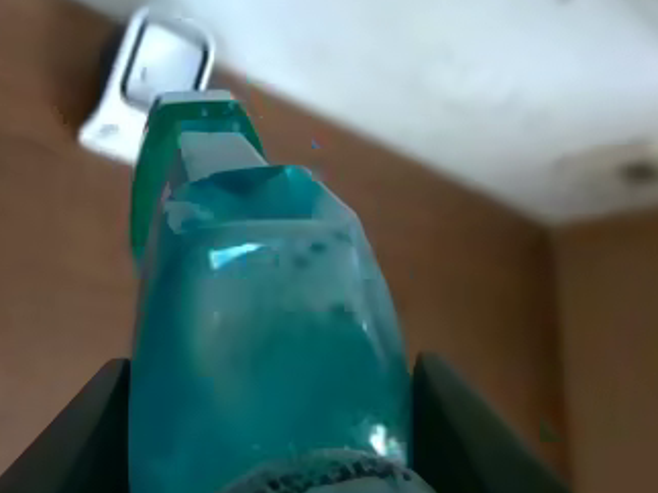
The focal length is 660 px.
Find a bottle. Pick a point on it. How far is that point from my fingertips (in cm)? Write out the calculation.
Where the fingertips would meet: pixel (275, 392), depth: about 9.5 cm
Bottle: pixel (267, 367), depth: about 7.8 cm
Forward = object depth - fingertip depth = 7.8 - 9.5 = -1.7 cm
Right of the fingertips: about -0.1 cm
Down from the fingertips: about -0.9 cm
Total distance = sqrt(forward^2 + right^2 + down^2) = sqrt((-1.7)^2 + (-0.1)^2 + (-0.9)^2) = 1.9 cm
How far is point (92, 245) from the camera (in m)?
0.589
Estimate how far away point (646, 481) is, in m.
0.923
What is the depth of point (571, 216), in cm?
110.1
